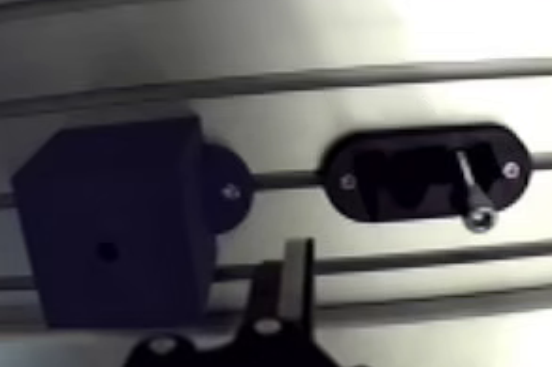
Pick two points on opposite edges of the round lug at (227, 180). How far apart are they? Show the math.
Actual span ≈ 4.2 cm
Edge pixels: (227, 147), (227, 232)
Apparent span = 232 − 147 = 85 px
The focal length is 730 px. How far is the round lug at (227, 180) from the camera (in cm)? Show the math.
Distance = focal length × actual span ÷ apparent span = 730 × 4.2 ÷ 85 = 36.1 cm
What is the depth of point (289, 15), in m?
0.334
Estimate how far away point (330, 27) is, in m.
0.336
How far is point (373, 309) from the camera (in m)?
0.388
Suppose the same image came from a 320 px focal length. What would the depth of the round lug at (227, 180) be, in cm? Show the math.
Distance = focal length × actual span ÷ apparent span = 320 × 4.2 ÷ 85 = 15.8 cm
